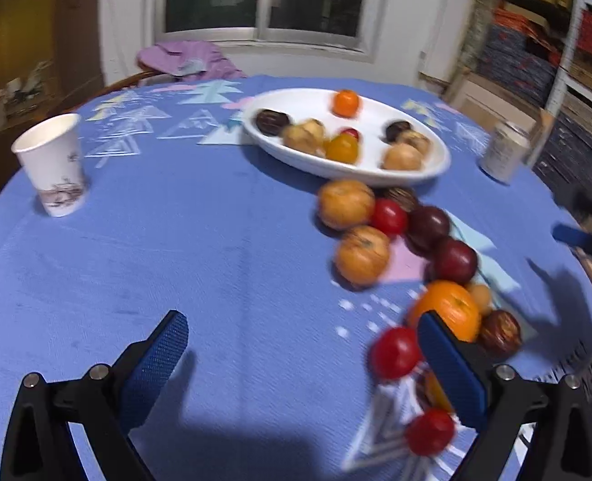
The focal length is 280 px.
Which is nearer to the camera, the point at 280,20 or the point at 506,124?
the point at 506,124

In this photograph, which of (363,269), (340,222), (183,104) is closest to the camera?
(363,269)

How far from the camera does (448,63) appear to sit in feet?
3.926

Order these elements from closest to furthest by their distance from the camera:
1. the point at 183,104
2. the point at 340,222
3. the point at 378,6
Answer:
the point at 340,222
the point at 183,104
the point at 378,6

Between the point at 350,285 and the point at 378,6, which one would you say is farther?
the point at 378,6

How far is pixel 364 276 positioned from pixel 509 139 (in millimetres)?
336

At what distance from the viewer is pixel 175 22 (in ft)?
3.289

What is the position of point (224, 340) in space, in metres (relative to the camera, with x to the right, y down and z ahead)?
(-0.042, 0.059, 0.154)

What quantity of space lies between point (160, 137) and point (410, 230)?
313 millimetres

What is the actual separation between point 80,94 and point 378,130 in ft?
3.811

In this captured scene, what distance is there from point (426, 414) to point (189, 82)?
614 millimetres

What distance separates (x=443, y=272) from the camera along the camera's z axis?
0.180 meters

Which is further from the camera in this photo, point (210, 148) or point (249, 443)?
point (210, 148)

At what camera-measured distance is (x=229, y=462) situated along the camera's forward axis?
0.105m

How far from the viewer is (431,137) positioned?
1.092 ft

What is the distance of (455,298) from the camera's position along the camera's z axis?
14.3 cm

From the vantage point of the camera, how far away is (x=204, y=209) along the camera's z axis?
0.229 meters

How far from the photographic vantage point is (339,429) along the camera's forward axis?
12.4 cm

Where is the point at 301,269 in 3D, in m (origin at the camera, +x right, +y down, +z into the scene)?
(0.004, 0.021, 0.197)

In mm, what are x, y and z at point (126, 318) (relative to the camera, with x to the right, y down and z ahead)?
(-110, 50, 152)

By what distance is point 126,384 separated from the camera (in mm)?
62

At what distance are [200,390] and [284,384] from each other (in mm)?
47

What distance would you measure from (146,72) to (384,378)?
121.1 centimetres
